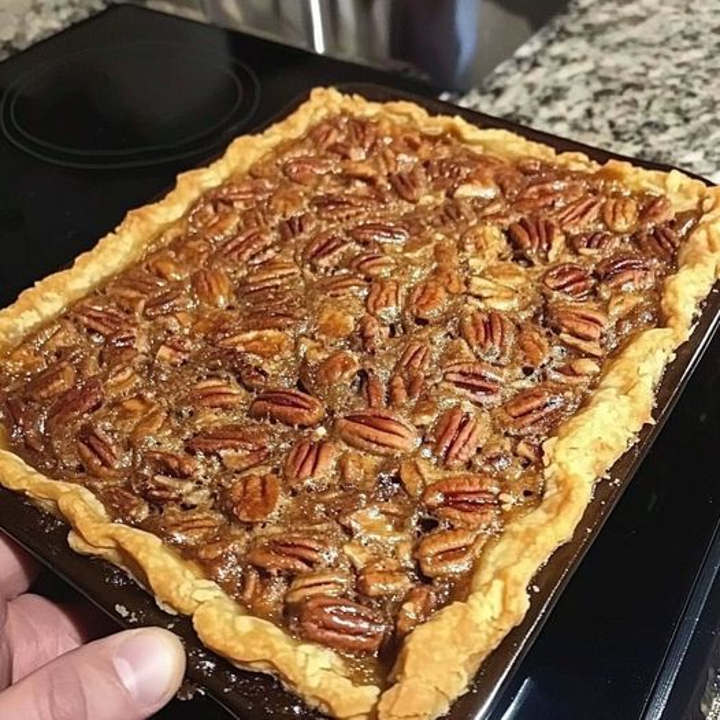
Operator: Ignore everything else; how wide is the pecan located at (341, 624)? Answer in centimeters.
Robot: 1.6 cm.
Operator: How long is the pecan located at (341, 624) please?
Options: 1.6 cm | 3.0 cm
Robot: 3.0 cm
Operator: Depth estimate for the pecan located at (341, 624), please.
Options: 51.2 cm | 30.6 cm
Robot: 51.2 cm
